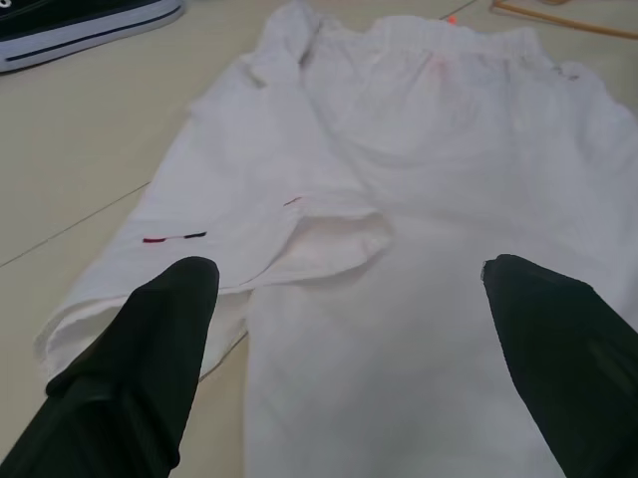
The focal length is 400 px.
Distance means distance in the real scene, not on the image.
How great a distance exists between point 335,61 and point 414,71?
0.219 feet

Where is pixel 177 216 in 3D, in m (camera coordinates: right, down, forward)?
(-0.082, -0.015, 0.231)

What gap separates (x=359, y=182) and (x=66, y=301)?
16.5cm

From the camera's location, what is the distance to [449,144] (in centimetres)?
25.7

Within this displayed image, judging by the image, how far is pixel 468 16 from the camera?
1.283 feet

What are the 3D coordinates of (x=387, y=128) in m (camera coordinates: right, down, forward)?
(0.048, -0.079, 0.272)

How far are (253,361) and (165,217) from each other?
0.356 ft

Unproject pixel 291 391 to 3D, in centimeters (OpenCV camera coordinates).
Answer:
(-1.1, 6.4, 16.6)

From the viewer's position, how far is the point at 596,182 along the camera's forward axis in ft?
0.74

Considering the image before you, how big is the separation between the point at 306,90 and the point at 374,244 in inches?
6.33

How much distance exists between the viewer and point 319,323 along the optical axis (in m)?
0.18

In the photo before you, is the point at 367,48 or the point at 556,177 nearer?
the point at 556,177

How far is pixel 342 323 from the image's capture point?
0.18m

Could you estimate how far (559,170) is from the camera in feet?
0.77

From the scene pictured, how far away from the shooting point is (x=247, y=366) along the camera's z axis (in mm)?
173

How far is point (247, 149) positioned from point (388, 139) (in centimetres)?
9.4

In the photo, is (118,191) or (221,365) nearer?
(221,365)

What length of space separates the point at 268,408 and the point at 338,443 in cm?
3.1

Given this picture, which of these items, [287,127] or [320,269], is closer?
[320,269]

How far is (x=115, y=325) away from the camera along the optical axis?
0.219ft

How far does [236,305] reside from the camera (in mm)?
188
